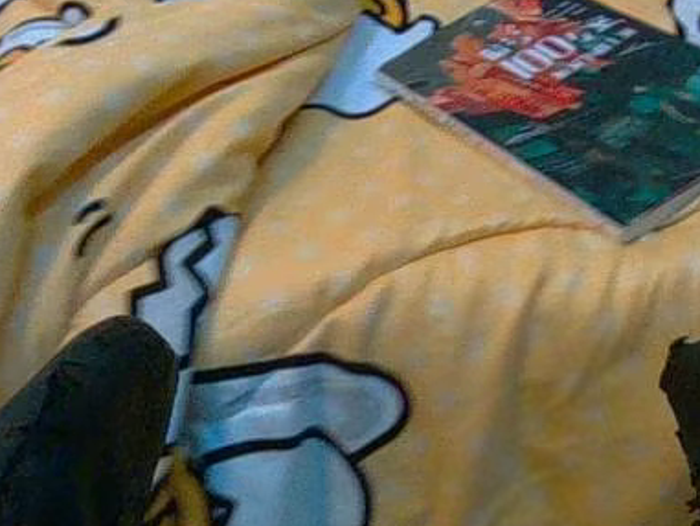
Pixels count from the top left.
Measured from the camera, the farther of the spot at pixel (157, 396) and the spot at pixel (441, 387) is the spot at pixel (441, 387).
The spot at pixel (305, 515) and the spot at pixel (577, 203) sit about 19 cm from each other.
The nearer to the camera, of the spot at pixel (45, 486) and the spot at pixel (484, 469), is the spot at pixel (45, 486).
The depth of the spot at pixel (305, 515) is 34 cm.
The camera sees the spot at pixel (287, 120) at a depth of 42 cm.
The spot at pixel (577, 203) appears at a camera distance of 35 cm.
